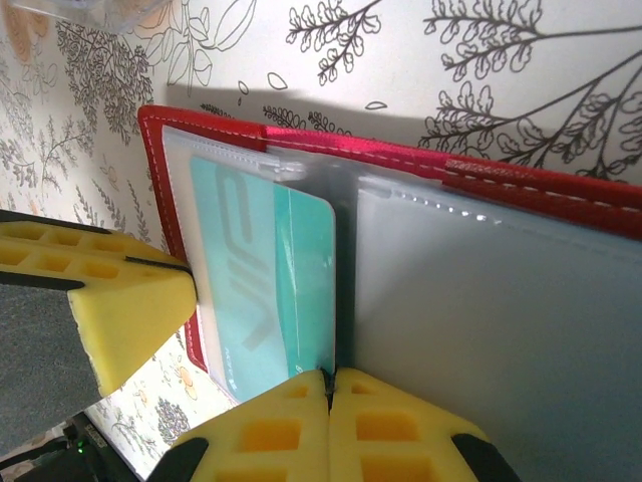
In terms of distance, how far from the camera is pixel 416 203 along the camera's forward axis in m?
0.068

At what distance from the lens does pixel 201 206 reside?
0.374ft

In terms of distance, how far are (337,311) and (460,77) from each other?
5.2 centimetres

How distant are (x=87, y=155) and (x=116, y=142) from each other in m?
0.039

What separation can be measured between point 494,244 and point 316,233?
34mm

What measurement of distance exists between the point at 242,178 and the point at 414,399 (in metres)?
0.062

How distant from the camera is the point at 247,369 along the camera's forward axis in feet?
0.403

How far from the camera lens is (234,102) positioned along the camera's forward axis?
0.351 ft

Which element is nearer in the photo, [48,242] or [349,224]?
[349,224]

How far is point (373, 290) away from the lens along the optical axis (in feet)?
0.255

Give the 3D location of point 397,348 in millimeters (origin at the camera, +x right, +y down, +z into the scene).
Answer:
(15, 21, 78)

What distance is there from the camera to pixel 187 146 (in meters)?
0.109

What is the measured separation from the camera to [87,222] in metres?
0.220

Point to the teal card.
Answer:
[262, 282]

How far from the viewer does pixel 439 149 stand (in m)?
0.072

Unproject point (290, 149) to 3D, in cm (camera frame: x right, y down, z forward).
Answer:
(-0.8, -2.1, 8.9)

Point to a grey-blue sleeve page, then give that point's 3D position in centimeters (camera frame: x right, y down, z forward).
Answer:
[482, 312], at (2.6, 1.2, 6.4)

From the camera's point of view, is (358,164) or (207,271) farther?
(207,271)
